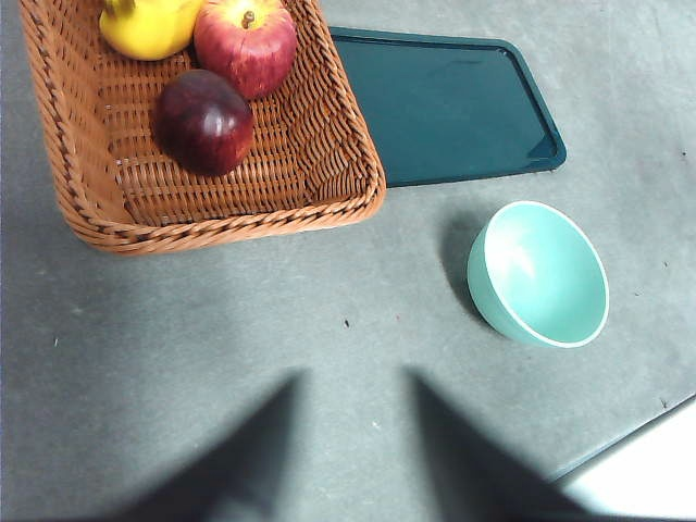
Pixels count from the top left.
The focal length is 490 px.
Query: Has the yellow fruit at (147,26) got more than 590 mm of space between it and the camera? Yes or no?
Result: No.
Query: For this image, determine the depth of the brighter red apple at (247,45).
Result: Approximately 323 mm.
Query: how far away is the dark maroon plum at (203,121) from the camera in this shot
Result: Approximately 298 mm.
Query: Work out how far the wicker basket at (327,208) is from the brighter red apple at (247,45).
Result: Approximately 120 mm.
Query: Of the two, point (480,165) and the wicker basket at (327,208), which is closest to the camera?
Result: The wicker basket at (327,208).
